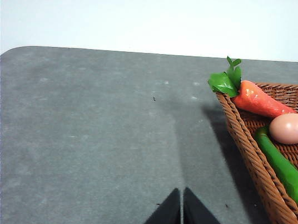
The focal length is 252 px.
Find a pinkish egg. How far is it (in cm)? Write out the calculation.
Position in the image: (290, 128)
Edges: (290, 113), (290, 144)
Size in the image = 144 - 113 = 31 px
Actual size ≈ 4.4 cm
Depth = focal length · actual size / size in the image = 252 · 4.4 / 31 = 35.8 cm
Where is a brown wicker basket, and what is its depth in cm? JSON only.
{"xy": [261, 173], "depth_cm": 23.3}
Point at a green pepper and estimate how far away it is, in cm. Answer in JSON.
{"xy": [286, 173], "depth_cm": 26.7}
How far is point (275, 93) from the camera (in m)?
0.419
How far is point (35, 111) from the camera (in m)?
0.404
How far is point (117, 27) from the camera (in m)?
0.677
